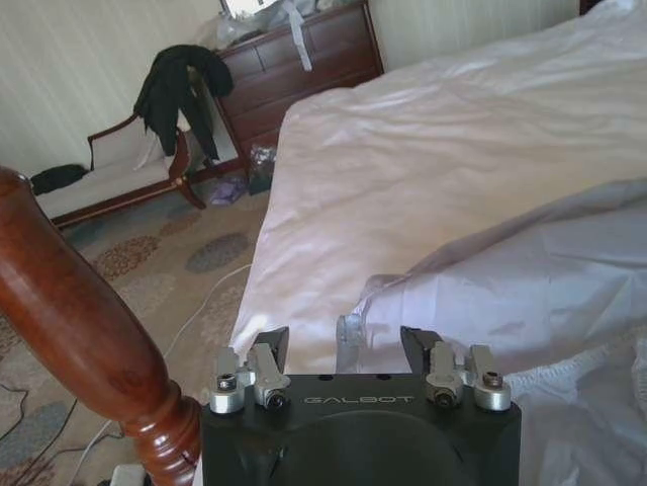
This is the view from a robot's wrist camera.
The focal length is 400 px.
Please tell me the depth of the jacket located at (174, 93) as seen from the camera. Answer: 239.7 cm
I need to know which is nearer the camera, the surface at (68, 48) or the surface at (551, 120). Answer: The surface at (551, 120)
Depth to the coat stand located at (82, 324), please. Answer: 40.1 cm
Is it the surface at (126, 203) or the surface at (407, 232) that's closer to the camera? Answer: The surface at (407, 232)
